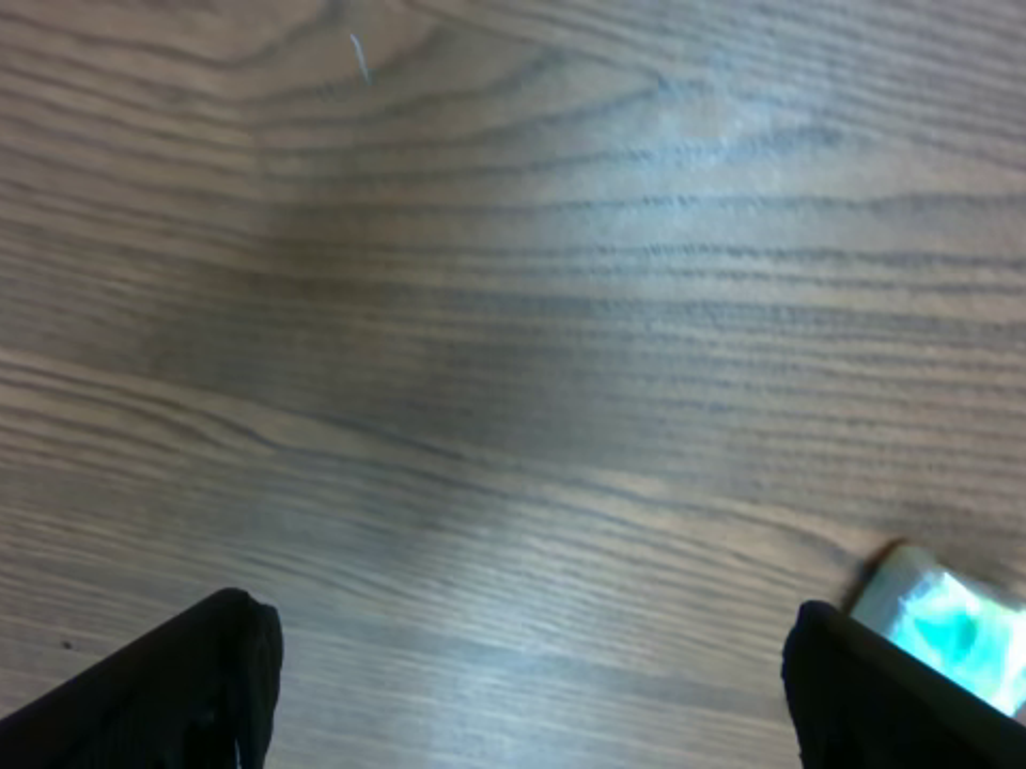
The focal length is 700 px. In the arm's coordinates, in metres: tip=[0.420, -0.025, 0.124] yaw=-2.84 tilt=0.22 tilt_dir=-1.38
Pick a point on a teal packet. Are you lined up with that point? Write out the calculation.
Teal packet: at (952, 620)
Where the gripper would land: (512, 395)
Offset right in the picture: about 0.139 m
Offset up in the picture: about -0.065 m
Picture right, in the arm's axes = (cos(yaw), sin(yaw)) = (cos(-2.84), sin(-2.84)) = (-0.955, -0.297)
Picture up, in the arm's axes = (-sin(yaw), cos(yaw)) = (0.297, -0.955)
Move = offset right * picture right + offset up * picture up = 0.139 * (-0.955, -0.297) + (-0.065) * (0.297, -0.955) = (-0.152, 0.021) m
Target = tip + move = (0.420, -0.025) + (-0.152, 0.021) = (0.268, -0.004) m
Distance to move = sqrt((-0.152)^2 + 0.021^2) = 0.153 m
Lined up (within 0.02 m)? 0.153 >= 0.02, so no
